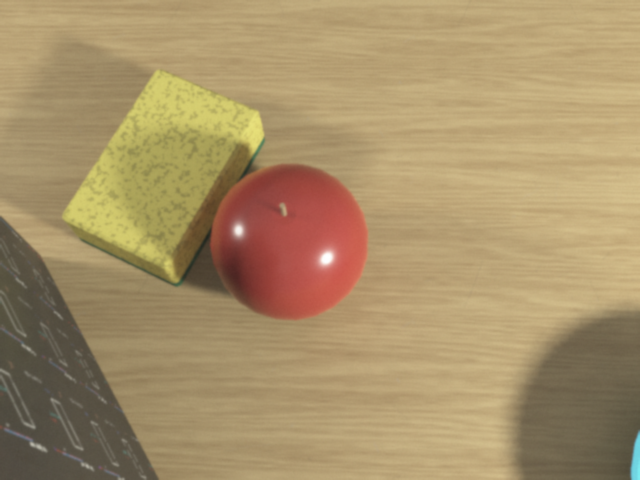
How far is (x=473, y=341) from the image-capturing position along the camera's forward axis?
18.63 inches

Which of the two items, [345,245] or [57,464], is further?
[345,245]

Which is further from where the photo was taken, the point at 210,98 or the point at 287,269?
the point at 210,98

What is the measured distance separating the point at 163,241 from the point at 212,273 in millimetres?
41

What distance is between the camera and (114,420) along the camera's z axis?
16.70 inches

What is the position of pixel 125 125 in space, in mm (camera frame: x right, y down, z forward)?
(-110, -65, 491)

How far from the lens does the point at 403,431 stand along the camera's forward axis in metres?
0.46

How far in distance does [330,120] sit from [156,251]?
137mm

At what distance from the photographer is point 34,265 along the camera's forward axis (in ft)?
1.50

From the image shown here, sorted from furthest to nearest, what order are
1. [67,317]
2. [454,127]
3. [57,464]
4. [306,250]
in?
[454,127]
[67,317]
[306,250]
[57,464]

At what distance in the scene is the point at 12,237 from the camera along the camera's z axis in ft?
1.45

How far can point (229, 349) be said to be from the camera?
478mm

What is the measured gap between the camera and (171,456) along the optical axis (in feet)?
1.50

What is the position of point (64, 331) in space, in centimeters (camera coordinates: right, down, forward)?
(-12.7, 4.5, 43.1)

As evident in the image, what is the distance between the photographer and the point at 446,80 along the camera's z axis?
532 millimetres

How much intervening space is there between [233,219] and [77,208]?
0.10 m

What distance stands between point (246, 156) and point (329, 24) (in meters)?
0.11
